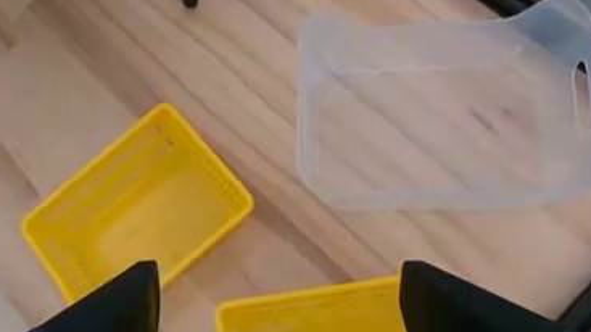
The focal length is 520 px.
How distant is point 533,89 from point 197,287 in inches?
12.41

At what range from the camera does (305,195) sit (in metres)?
0.433

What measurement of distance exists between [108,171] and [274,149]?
13.9cm

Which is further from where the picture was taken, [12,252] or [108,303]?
[12,252]

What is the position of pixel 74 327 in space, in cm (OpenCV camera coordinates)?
(-3.1, 2.3, 6.9)

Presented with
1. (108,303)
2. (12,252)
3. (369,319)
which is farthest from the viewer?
(12,252)

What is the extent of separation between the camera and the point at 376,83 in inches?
18.00

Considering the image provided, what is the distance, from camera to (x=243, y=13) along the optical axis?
48.6 cm

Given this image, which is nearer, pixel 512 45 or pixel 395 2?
pixel 512 45

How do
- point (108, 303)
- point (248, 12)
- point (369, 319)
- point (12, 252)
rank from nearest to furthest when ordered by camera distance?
point (108, 303) < point (369, 319) < point (12, 252) < point (248, 12)

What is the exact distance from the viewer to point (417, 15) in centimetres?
47.3

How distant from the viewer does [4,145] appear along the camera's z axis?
46.4 cm

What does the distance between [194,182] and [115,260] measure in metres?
0.094

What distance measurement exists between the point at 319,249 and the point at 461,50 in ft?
0.663

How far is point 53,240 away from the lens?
1.314 ft

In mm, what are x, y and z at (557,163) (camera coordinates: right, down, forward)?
(201, -1, 428)

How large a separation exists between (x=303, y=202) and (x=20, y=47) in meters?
0.321

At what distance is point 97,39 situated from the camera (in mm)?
489

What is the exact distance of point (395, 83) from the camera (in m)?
0.456

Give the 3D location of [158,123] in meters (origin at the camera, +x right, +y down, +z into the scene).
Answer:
(-0.111, -0.034, 0.411)

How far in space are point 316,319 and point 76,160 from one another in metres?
0.254

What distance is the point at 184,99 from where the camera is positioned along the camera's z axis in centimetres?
46.5

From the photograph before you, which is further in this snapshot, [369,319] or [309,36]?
[309,36]
